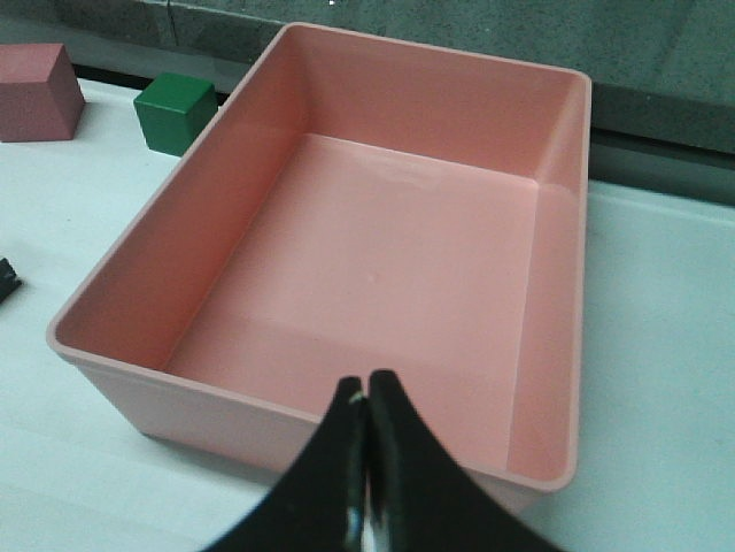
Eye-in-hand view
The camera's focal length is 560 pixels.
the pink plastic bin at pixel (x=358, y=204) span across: 24 centimeters
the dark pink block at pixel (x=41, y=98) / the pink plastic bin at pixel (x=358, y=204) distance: 28 centimeters
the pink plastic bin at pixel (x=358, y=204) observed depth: 47 centimeters
